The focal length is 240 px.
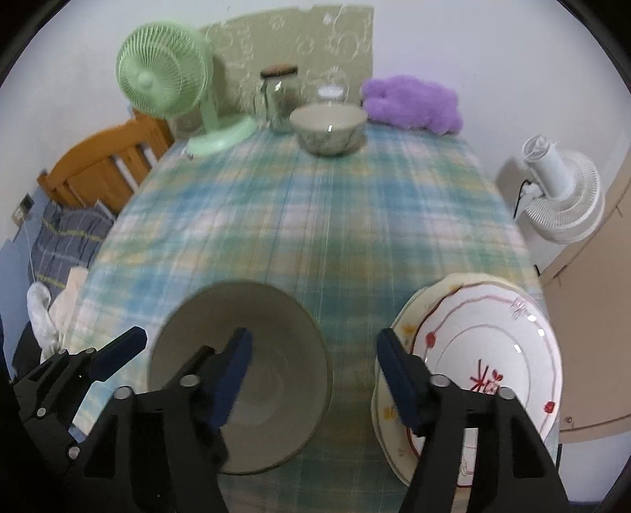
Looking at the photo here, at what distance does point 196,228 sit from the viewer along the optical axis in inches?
12.26

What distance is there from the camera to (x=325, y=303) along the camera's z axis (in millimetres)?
239

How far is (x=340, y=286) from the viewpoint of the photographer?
0.248 meters

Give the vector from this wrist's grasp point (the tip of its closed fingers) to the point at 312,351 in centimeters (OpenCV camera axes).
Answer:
(-0.1, 1.1, 0.7)

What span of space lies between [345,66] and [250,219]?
1.378 feet

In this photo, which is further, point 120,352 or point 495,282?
point 495,282

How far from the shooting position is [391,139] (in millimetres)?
401

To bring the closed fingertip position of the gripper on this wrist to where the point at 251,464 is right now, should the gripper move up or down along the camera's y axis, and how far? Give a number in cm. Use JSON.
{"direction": "down", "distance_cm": 7.2}

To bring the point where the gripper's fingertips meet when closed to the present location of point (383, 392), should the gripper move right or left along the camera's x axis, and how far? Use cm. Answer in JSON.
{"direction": "right", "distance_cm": 4.9}

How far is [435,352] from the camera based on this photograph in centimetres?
16.6

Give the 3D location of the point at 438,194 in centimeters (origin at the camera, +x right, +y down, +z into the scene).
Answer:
(18.4, -11.1, 31.2)

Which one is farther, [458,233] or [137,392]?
[458,233]

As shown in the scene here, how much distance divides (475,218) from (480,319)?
0.578 feet

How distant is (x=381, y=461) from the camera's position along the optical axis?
0.155 metres

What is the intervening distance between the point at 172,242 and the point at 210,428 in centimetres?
30.9

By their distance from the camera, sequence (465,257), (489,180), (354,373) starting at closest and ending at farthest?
(354,373) < (465,257) < (489,180)

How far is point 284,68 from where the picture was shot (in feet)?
1.063

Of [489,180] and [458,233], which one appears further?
[489,180]

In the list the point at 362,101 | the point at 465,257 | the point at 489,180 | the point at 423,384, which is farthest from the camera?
the point at 362,101

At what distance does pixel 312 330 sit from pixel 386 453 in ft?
0.354

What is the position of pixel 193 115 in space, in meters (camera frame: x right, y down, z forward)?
(-0.326, -0.419, 0.503)

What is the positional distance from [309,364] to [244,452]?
2.73 inches

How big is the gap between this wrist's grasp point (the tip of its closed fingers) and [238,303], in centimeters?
6.2

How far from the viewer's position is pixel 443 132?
1.325 feet

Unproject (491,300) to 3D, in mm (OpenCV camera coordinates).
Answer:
(161, 27, 174)

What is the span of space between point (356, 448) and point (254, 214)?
0.967ft

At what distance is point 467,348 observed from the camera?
0.175m
